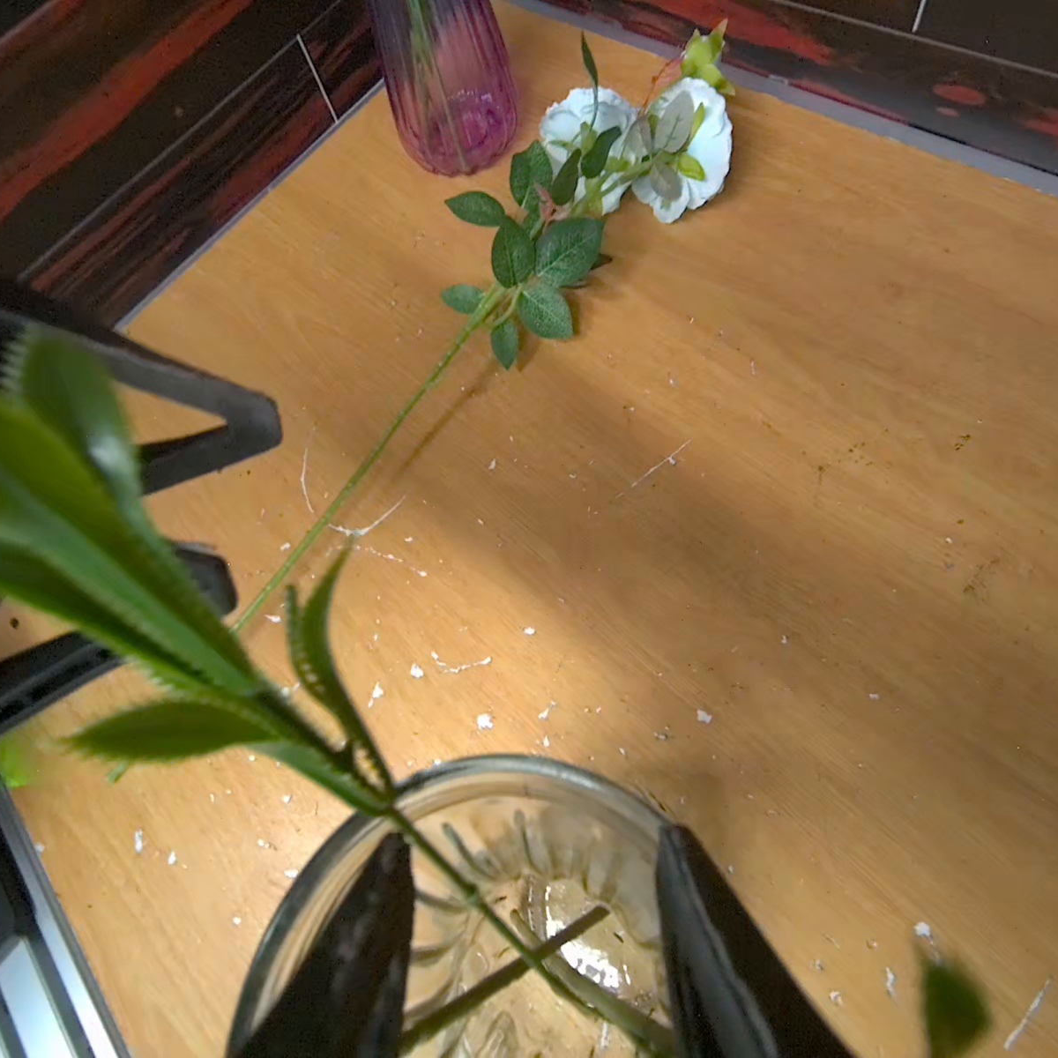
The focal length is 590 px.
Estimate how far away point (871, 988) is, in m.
0.252
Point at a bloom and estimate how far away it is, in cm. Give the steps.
Location: (682, 182)
Opposite edges: (652, 145), (729, 160)
Size in the image = sqrt((729 - 652)^2 + (160 - 145)^2) = 78 px
Actual size: about 5.3 cm
Distance from the camera = focal length * actual size / size in the image = 590 * 5.3 / 78 = 40.1 cm
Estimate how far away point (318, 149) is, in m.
0.553
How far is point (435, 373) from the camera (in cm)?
41.8
